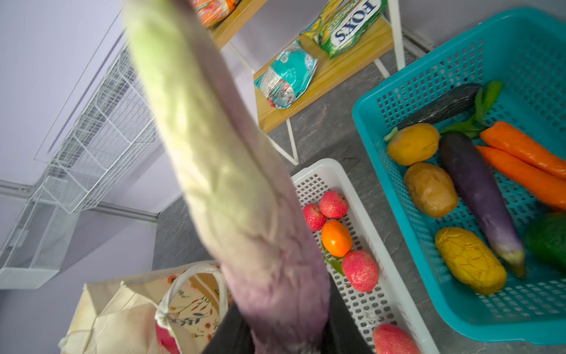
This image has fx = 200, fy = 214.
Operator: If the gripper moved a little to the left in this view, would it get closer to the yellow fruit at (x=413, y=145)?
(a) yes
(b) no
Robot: b
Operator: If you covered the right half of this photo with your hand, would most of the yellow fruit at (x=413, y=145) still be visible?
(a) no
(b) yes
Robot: a
